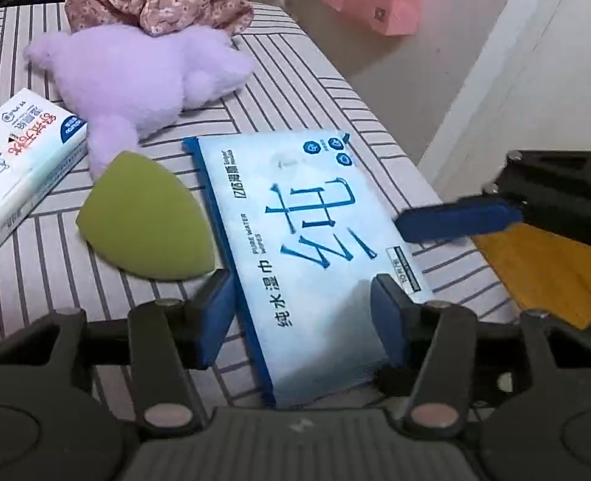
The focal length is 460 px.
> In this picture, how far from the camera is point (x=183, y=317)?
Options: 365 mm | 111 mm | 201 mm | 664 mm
111 mm
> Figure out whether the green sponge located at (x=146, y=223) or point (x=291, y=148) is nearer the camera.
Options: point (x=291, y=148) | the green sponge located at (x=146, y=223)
the green sponge located at (x=146, y=223)
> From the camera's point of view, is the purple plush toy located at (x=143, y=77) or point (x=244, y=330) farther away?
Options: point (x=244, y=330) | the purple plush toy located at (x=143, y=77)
the purple plush toy located at (x=143, y=77)
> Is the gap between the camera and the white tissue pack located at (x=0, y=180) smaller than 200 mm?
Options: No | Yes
Yes
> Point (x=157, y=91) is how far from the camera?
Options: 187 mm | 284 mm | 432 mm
187 mm
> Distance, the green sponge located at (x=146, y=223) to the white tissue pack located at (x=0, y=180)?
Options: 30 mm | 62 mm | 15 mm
62 mm
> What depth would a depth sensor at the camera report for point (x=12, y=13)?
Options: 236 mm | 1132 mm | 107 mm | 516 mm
236 mm
